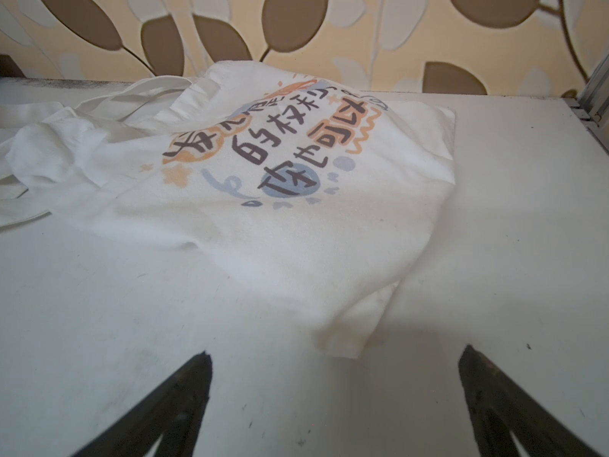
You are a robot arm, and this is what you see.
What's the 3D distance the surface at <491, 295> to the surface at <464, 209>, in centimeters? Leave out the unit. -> 7.7
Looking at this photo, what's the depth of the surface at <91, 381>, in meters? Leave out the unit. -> 0.174
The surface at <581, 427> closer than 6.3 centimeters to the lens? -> no
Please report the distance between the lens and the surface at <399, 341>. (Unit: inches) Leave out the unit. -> 6.3
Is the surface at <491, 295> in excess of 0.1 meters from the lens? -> yes
